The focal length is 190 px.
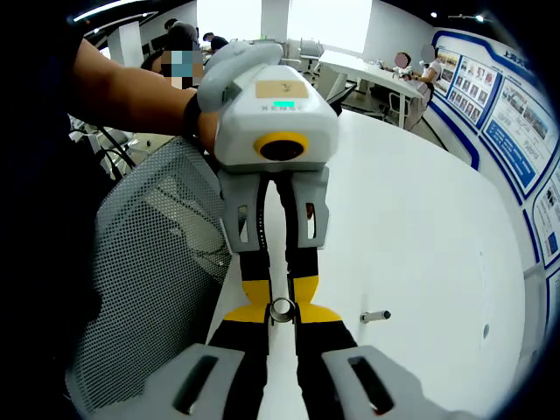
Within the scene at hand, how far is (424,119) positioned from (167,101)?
4252 mm

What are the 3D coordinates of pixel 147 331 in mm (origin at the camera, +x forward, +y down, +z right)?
(140, 135, -159)

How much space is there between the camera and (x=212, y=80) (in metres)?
0.070

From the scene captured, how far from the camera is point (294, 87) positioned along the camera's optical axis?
0.074 metres

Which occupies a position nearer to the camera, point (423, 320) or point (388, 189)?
point (423, 320)

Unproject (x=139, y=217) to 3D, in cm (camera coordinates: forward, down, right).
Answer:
(15.6, 0.2, -15.5)

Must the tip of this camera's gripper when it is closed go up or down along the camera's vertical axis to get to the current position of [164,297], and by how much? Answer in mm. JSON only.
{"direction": "down", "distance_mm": 39}

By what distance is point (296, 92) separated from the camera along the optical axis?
0.241 ft

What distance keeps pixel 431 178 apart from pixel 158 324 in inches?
26.05

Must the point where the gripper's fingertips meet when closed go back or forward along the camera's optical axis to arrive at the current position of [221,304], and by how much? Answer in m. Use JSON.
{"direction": "forward", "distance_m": 0.089}

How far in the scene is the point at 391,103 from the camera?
5.316ft

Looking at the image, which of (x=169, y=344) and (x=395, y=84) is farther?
(x=395, y=84)

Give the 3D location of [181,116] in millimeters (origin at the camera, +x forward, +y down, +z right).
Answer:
(160, -110, -112)

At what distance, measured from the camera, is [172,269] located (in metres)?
0.196

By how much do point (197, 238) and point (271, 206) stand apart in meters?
0.132

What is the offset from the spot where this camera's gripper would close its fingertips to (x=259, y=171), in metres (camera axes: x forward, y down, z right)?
(0.002, -0.094, -0.021)

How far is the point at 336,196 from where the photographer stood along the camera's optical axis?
1.067 ft

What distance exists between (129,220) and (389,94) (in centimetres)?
245.2

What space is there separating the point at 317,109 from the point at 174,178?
182 mm

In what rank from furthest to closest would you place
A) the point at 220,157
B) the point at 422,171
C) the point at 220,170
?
the point at 422,171 > the point at 220,170 > the point at 220,157

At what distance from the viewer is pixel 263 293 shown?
0.129 m

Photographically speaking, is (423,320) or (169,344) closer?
(169,344)

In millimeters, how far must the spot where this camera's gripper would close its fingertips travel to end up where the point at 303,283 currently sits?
17

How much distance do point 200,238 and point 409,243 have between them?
0.345 m

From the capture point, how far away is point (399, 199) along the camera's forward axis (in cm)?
33.4

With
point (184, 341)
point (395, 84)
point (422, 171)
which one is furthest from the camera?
point (395, 84)

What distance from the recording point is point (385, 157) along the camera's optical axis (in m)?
0.411
